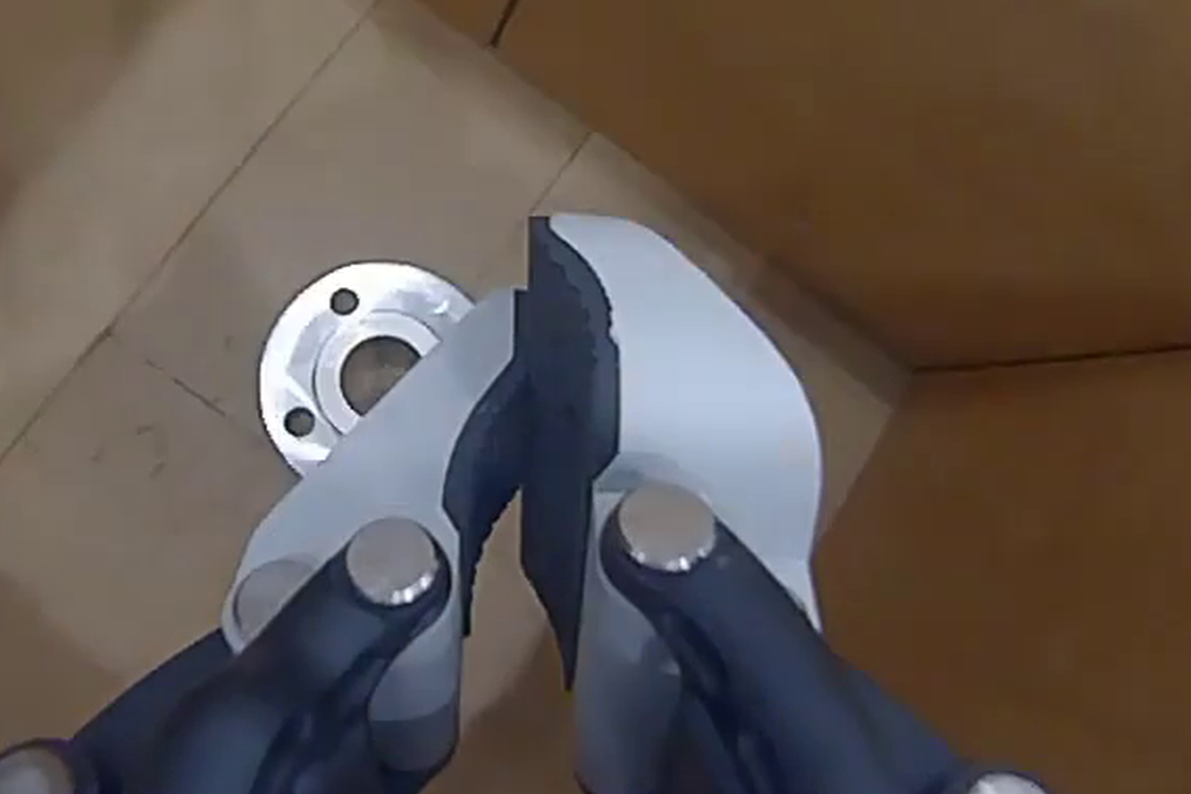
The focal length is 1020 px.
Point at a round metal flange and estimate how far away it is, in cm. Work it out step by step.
Position in the image: (349, 330)
Edge pixels: (265, 422), (418, 267)
Span in pixels = sqrt((418 - 265)^2 + (422 - 267)^2) = 218 px
Physical span: about 5.1 cm
Distance from the camera = focal length * physical span / span in pixels = 1020 * 5.1 / 218 = 23.9 cm
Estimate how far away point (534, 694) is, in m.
0.24
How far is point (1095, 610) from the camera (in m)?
0.17
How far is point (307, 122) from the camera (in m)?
0.25
